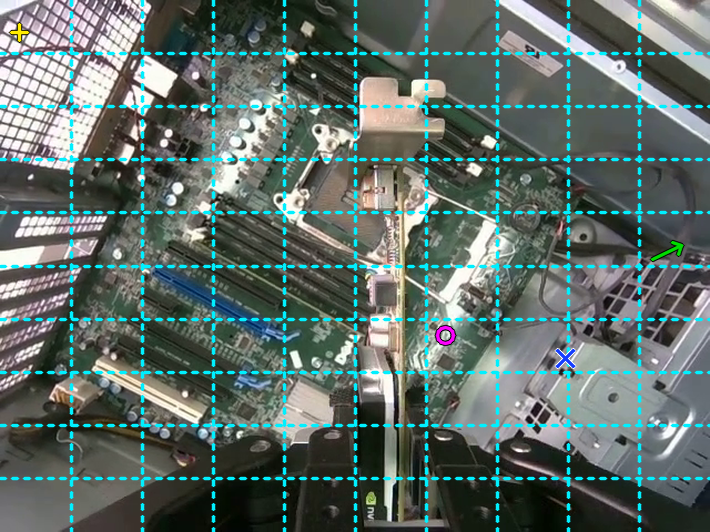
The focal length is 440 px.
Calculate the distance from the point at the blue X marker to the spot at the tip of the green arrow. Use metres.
0.089 m
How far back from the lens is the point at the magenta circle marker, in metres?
0.332 m
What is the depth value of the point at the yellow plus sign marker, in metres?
0.185 m
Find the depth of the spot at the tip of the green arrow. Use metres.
0.239 m
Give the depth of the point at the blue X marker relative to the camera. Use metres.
0.260 m
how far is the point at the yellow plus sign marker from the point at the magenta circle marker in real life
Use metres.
0.299 m
